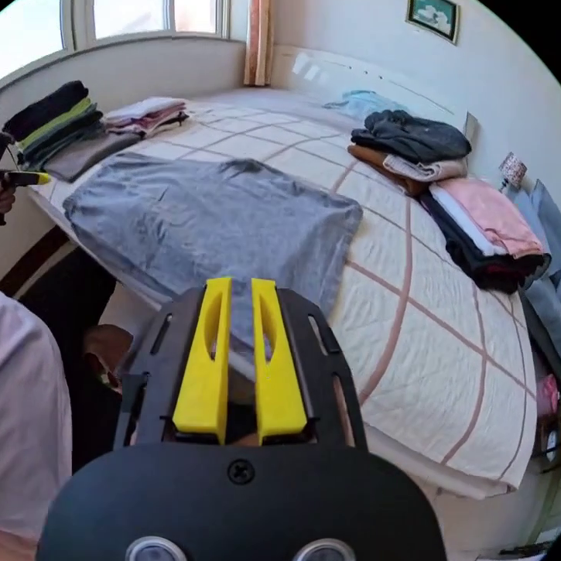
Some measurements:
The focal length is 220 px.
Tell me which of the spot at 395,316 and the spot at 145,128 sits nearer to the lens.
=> The spot at 395,316.
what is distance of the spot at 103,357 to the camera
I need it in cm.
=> 37.9 cm.
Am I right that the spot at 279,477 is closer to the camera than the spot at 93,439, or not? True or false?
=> True.
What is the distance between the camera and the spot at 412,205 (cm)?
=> 54.8 cm.
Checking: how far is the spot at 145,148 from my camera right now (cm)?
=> 53.0 cm.
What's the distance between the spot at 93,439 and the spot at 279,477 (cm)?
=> 34.4 cm.
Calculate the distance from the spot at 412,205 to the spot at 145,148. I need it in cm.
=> 79.6 cm.
